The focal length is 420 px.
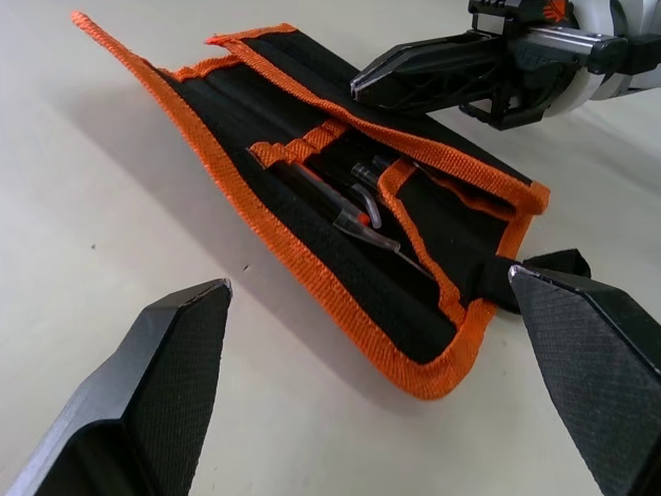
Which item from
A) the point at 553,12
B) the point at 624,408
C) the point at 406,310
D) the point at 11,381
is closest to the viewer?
the point at 624,408

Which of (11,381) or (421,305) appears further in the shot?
(421,305)

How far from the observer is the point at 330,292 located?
0.12m

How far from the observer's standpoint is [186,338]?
0.241 feet

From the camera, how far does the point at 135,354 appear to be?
64 mm

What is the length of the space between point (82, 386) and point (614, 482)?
0.09 meters

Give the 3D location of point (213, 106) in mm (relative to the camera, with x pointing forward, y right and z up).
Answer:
(164, -47, 56)

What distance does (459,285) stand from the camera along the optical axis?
5.94 inches

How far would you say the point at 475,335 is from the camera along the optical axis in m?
0.14

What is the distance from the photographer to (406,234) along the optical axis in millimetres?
157

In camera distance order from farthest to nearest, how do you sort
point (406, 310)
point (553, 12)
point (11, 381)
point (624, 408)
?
point (553, 12), point (406, 310), point (11, 381), point (624, 408)

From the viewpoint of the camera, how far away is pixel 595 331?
6.9 centimetres

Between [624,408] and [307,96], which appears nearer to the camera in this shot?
[624,408]

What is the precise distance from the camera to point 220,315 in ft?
0.31

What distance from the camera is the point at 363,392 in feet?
0.40

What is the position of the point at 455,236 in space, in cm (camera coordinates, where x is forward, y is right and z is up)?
(16.9, 5.1, 0.4)

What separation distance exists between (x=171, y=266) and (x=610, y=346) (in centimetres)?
11.7

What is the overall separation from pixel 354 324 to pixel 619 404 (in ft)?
0.23

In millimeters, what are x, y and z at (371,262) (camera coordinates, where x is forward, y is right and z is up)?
(143, 14, -5)

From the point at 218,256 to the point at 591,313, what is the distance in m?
0.11

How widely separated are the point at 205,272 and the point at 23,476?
0.277 ft

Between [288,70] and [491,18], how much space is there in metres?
0.10
